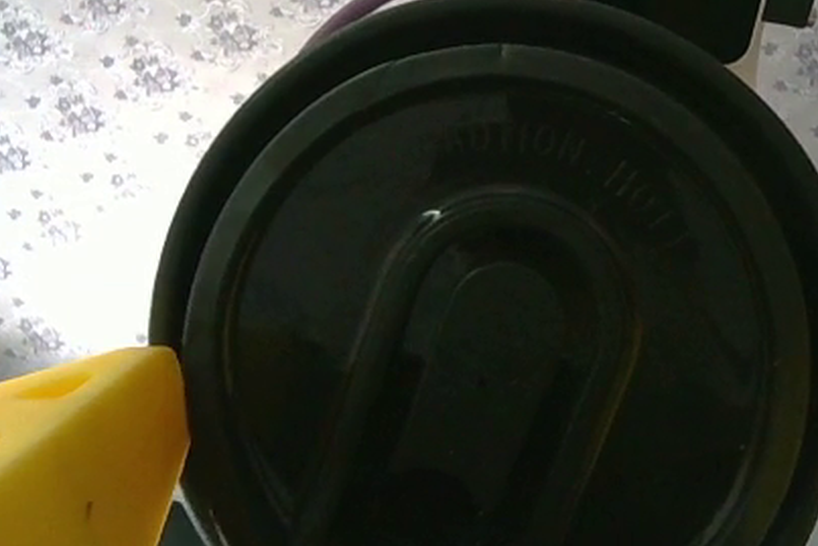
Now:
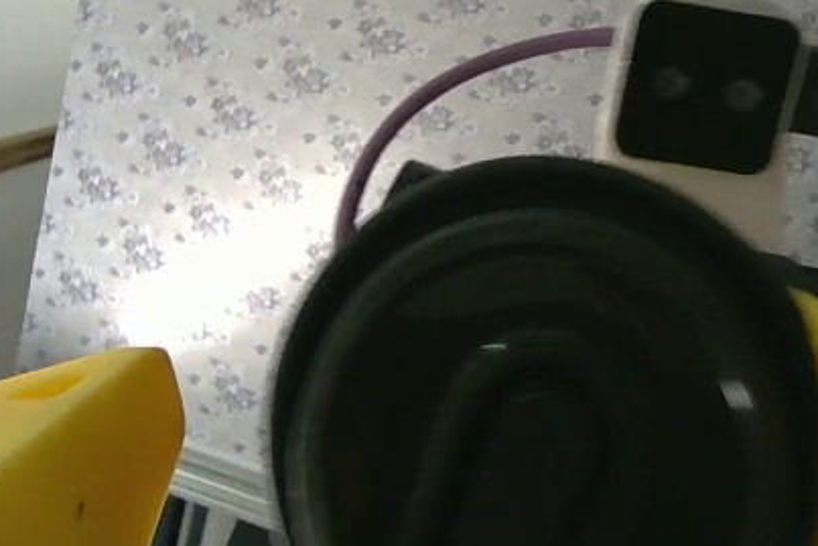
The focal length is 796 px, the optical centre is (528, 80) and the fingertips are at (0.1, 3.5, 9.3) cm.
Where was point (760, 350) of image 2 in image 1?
[766, 193]
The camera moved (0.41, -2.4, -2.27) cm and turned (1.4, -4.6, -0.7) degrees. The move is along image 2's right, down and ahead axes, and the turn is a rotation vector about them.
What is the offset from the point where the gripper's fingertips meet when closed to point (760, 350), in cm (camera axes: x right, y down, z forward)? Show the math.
In image 1: (766, 193)
Lens distortion: small
Without the rotation = (766, 193) rotated by (-1.4, 4.6, 0.7) degrees = (837, 220)
Shift in y = 220 − 350 = -130 px
Pixels from centre = 220 − 80 = 140 px
Depth = (focal length × move down − pixels from centre × move ahead) / shift = (796 × (-2.4) − 140 × (-2.27)) / (-130) = (-1910.4 − (-317.8)) / (-130) = -1592.6 / (-130) = 12.3 cm
Right of the camera = (x − centre x) × depth / focal length = (760 − 528) × 12.3 / 796 = 3.6 cm
Down from the camera = (y − centre y) × depth / focal length = (350 − 80) × 12.3 / 796 = 4.2 cm
Offset = (right, down, depth) − fingertips = (3.6, 4.2, 12.3) − (0.1, 3.5, 9.3) = (3.5, 0.7, 3.0) cm
Would the fingertips close on that exact spot? no
